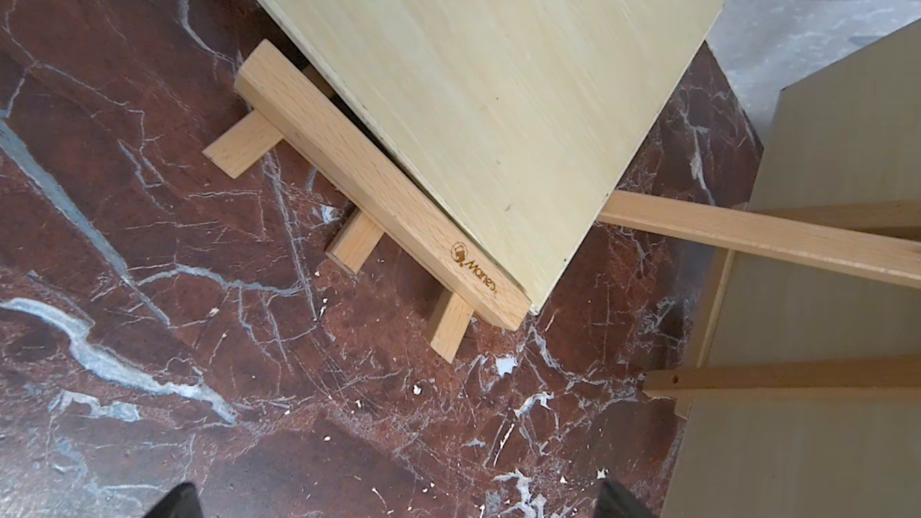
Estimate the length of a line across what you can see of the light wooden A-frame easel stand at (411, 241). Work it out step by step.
Actual size ≈ 18.1 cm
Endpoints: (249, 104), (514, 329)
Size in pixels = √((514 − 249)² + (329 − 104)²) = 348 px
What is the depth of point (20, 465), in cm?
20.0
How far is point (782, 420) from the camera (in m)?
0.330
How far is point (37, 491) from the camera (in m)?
0.203
